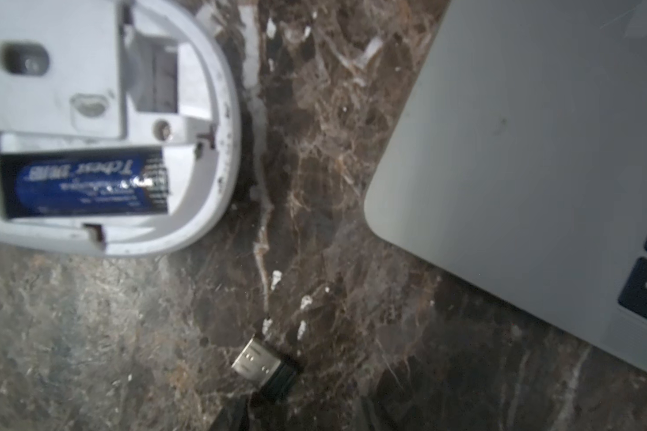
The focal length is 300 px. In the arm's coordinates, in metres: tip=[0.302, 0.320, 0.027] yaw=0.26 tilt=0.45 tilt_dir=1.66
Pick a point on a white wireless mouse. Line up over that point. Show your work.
White wireless mouse: pixel (59, 115)
Where the gripper would land: (298, 392)
Offset right in the picture ≈ -0.056 m
Offset up in the picture ≈ 0.077 m
Picture right, in the arm's axes = (cos(yaw), sin(yaw)) = (cos(0.26), sin(0.26)) = (0.966, 0.257)
Picture up, in the arm's axes = (-sin(yaw), cos(yaw)) = (-0.257, 0.966)
Move = offset right * picture right + offset up * picture up = -0.056 * (0.966, 0.257) + 0.077 * (-0.257, 0.966) = (-0.074, 0.060) m
New position = tip + move = (0.302, 0.320) + (-0.074, 0.060) = (0.228, 0.380) m
Distance to move = sqrt((-0.074)^2 + 0.060^2) = 0.095 m
Lined up before moving (within 0.02 m)? 0.095 >= 0.02, so no
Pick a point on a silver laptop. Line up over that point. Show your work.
Silver laptop: pixel (551, 176)
Where the gripper would land: (298, 392)
Offset right in the picture ≈ 0.082 m
Offset up in the picture ≈ 0.071 m
Picture right, in the arm's axes = (cos(yaw), sin(yaw)) = (cos(0.26), sin(0.26)) = (0.966, 0.257)
Picture up, in the arm's axes = (-sin(yaw), cos(yaw)) = (-0.257, 0.966)
Move = offset right * picture right + offset up * picture up = 0.082 * (0.966, 0.257) + 0.071 * (-0.257, 0.966) = (0.061, 0.090) m
New position = tip + move = (0.302, 0.320) + (0.061, 0.090) = (0.363, 0.410) m
Distance to move = sqrt(0.061^2 + 0.090^2) = 0.109 m
Lined up before moving (within 0.02 m)? 0.109 >= 0.02, so no
